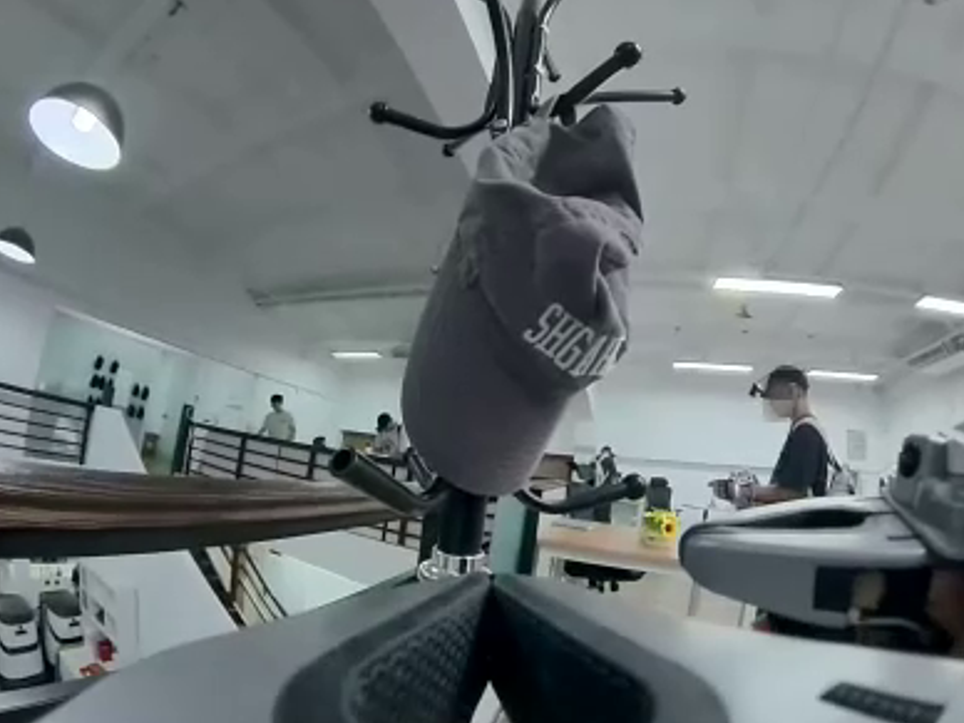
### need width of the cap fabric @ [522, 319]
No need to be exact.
approx. 111 millimetres

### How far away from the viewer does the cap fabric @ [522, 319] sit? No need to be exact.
approx. 191 millimetres

